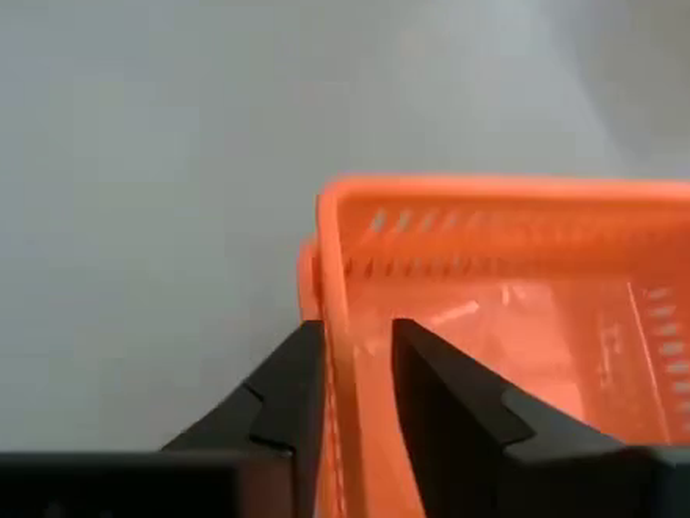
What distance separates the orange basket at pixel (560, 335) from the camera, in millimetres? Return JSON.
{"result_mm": 186}
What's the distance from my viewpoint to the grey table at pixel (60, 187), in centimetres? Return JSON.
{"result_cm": 23.2}
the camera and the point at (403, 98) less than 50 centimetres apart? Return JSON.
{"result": true}
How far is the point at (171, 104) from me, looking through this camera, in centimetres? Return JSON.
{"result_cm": 24.5}
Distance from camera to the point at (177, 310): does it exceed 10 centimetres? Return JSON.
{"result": true}
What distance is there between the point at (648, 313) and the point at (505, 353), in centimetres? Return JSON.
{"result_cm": 5.7}
